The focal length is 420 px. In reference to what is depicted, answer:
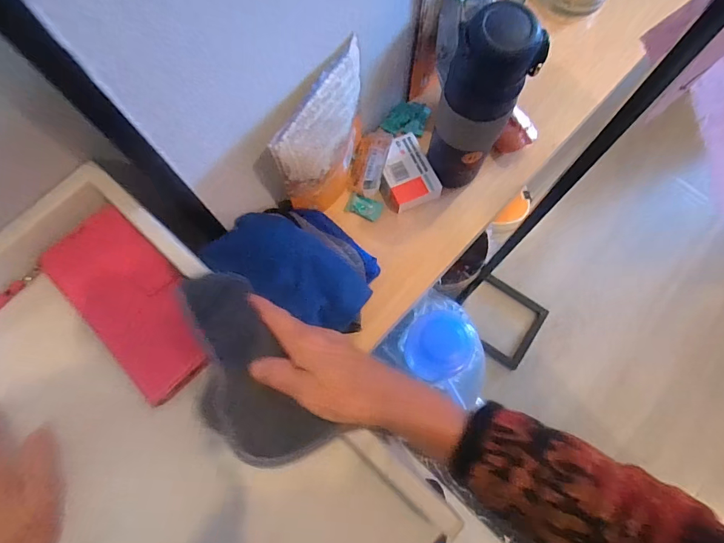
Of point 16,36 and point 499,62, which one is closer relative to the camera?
point 16,36

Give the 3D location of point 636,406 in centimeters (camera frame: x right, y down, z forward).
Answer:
(66.6, 32.9, 100.9)

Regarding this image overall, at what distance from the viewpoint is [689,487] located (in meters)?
0.975

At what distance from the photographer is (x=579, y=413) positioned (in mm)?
1023

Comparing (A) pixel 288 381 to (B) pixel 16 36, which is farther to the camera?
(A) pixel 288 381

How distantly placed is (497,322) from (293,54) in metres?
0.870

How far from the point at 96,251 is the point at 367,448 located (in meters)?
0.265

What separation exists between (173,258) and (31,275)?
0.434ft

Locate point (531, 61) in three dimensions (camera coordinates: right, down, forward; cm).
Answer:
(14.3, -17.7, 35.0)

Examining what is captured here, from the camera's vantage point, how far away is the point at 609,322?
3.457 feet

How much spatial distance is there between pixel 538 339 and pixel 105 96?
1.052 m

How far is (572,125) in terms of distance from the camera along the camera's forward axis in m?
0.535

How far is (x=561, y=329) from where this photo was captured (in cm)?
106.8

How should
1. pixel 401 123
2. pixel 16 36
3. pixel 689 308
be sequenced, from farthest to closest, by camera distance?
pixel 689 308 → pixel 401 123 → pixel 16 36

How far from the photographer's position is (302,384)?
0.274 metres

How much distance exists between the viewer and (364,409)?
0.872ft

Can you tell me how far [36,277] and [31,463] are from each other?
0.145 meters

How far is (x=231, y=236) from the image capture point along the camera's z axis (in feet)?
1.411

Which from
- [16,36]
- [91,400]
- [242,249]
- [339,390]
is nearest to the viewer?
[16,36]

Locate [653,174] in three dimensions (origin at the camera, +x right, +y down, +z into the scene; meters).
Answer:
(0.757, -0.253, 1.081)

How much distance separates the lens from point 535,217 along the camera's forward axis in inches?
24.76

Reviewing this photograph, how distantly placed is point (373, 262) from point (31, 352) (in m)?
0.324

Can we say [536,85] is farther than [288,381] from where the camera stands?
Yes
